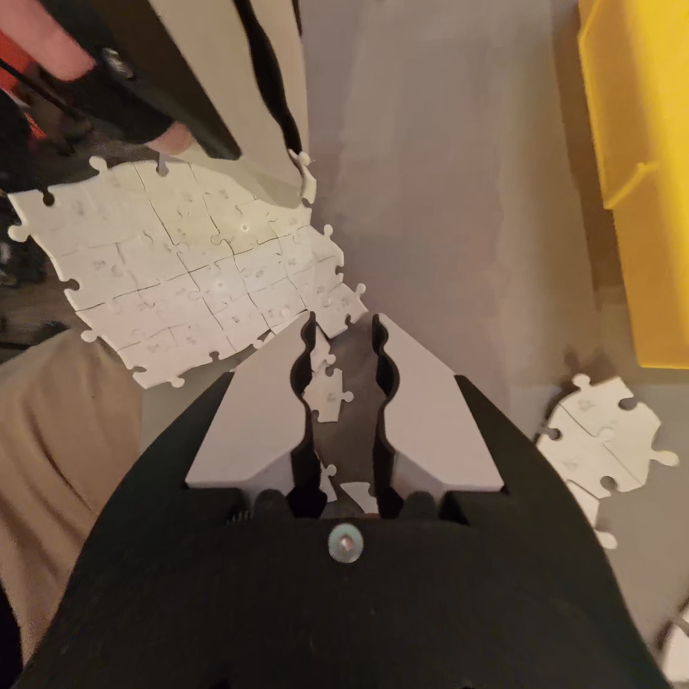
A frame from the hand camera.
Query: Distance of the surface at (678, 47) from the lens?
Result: Approximately 90 mm.
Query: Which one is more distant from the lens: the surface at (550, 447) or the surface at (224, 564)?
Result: The surface at (550, 447).
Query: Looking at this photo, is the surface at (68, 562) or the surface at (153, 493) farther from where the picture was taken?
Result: The surface at (68, 562).
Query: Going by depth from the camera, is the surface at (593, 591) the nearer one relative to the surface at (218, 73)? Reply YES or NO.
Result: YES.
